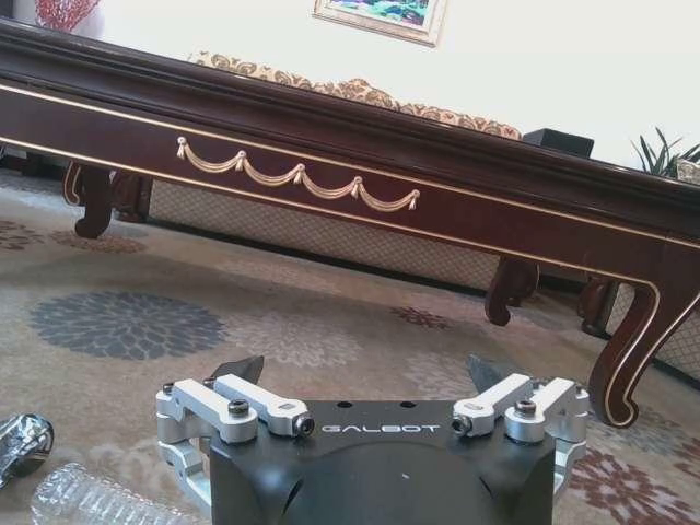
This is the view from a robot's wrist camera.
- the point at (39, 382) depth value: 61.5cm.
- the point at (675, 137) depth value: 279.4cm.
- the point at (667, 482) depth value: 71.8cm.
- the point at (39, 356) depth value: 68.0cm.
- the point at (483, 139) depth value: 74.6cm.
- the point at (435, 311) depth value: 156.8cm.
